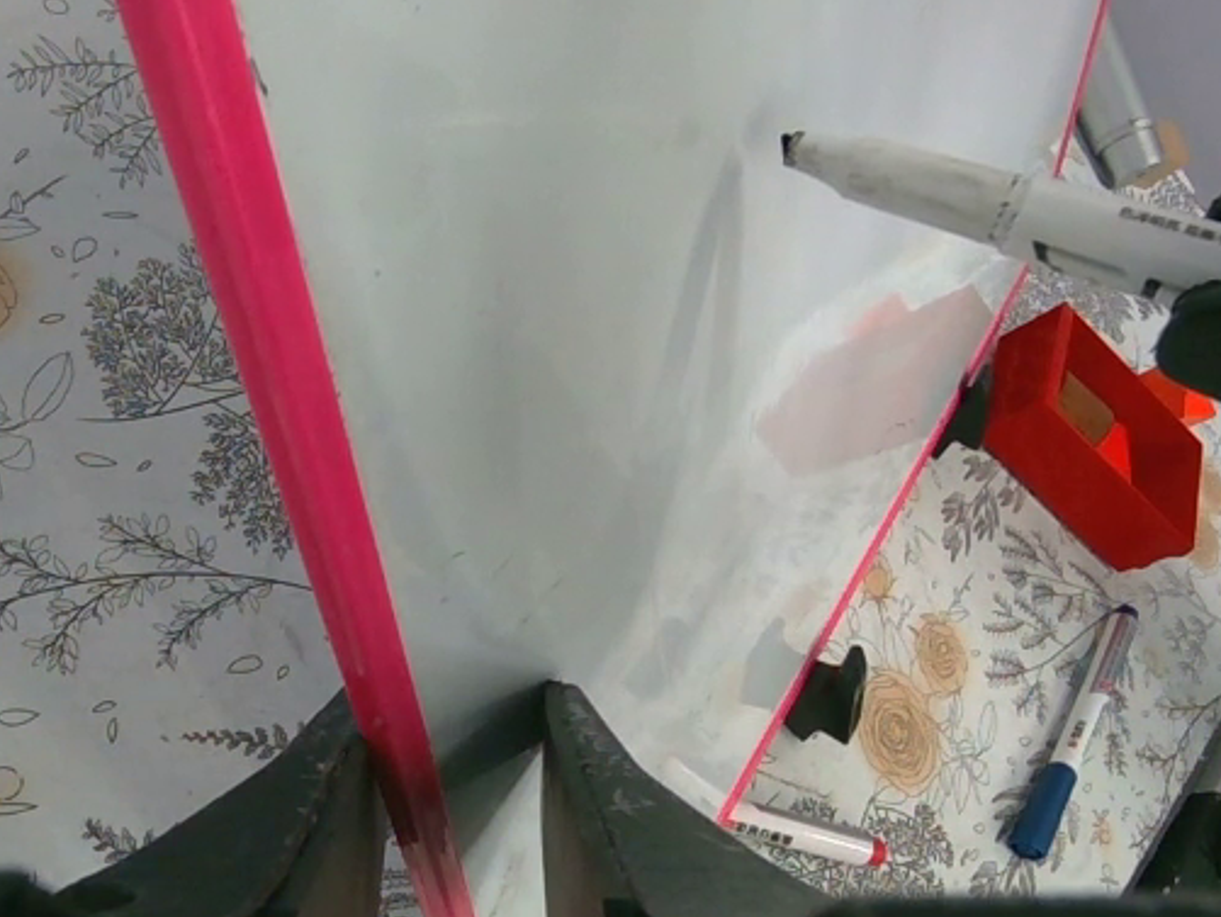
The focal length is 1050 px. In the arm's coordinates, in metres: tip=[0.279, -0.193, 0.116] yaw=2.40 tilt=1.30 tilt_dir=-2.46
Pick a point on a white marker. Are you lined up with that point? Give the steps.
White marker: pixel (1146, 249)
Spot straight below the gripper: (459, 707)
Gap right in the image ≈ 0.047 m
Gap up in the image ≈ 0.040 m
Image right, in the arm's axes = (cos(yaw), sin(yaw)) = (cos(2.40), sin(2.40)) = (-0.737, 0.675)
Image up, in the arm's axes = (-sin(yaw), cos(yaw)) = (-0.675, -0.737)
Move = gap right × image right + gap up × image up = 0.047 × (-0.737, 0.675) + 0.040 × (-0.675, -0.737) = (-0.062, 0.002) m
Goal = tip + move = (0.279, -0.193) + (-0.062, 0.002) = (0.217, -0.191) m
Distance to move = √((-0.062)² + 0.002²) = 0.062 m
Lined up (within 0.02 m)? 0.062 ≥ 0.02, so no
